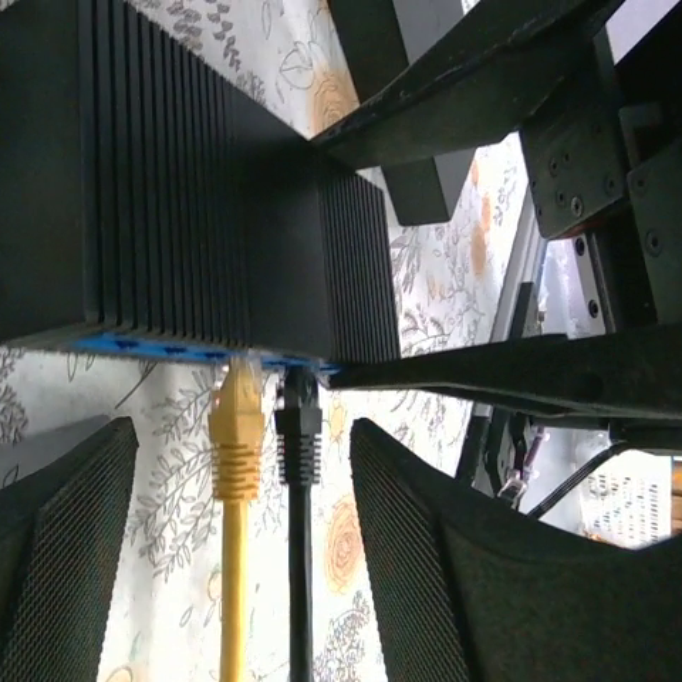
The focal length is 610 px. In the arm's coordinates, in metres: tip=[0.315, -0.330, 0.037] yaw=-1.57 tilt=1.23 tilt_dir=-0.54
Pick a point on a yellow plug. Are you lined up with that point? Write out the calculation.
Yellow plug: at (237, 418)
Spot straight below the gripper: (242, 424)
Offset right in the image ~ -0.002 m
Offset up in the image ~ 0.001 m
Image right, in the arm's axes = (cos(yaw), sin(yaw)) = (cos(-1.57), sin(-1.57)) = (0.001, -1.000)
Image up, in the arm's axes = (-sin(yaw), cos(yaw)) = (1.000, 0.001)
Move = offset right * image right + offset up * image up = -0.002 * (0.001, -1.000) + 0.001 * (1.000, 0.001) = (0.001, 0.002) m
New position = tip + move = (0.315, -0.330) + (0.001, 0.002) = (0.316, -0.328) m
Distance to move = sqrt(0.001**2 + 0.002**2) = 0.002 m
Lined up (within 0.02 m)? 0.002 < 0.02, so yes
